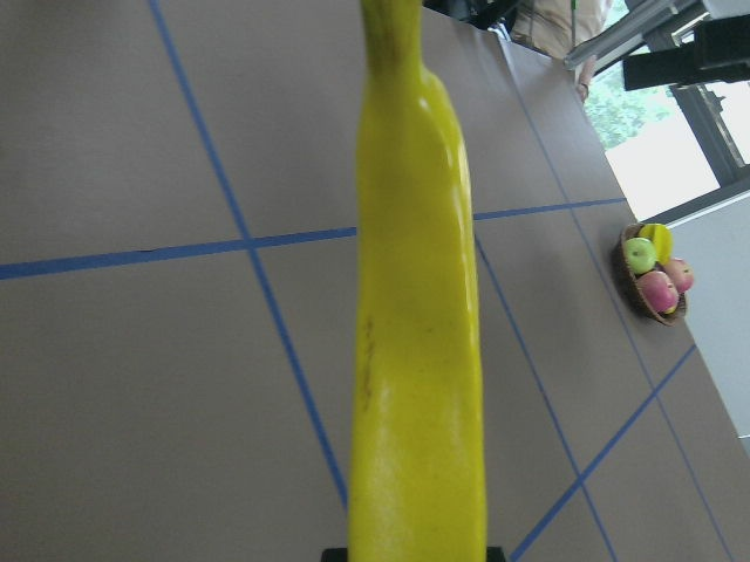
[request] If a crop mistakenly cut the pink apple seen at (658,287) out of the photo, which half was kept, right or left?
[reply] left
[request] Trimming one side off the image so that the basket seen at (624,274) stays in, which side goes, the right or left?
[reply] left
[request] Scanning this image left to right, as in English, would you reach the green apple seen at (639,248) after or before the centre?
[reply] after
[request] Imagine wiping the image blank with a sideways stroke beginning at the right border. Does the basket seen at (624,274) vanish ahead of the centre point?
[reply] yes
